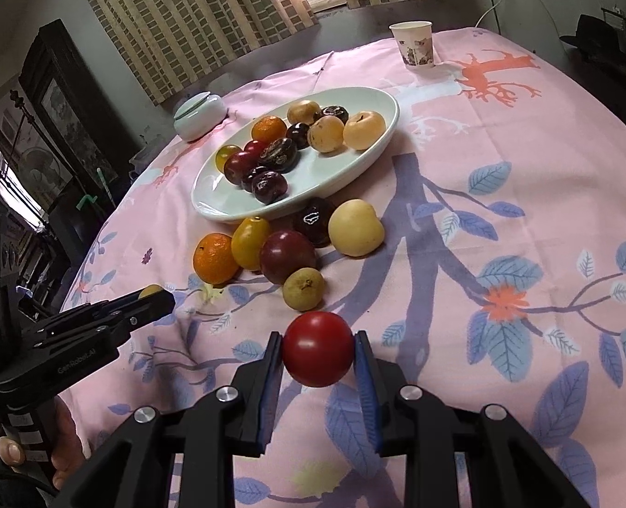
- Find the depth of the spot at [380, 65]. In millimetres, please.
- 447 mm
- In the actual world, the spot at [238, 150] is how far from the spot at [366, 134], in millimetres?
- 169 mm
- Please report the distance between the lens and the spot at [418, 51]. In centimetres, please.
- 35.5 cm
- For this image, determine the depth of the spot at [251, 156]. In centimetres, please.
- 30.9 cm
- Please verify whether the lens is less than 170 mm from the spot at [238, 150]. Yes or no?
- no
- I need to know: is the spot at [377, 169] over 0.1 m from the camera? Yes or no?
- yes
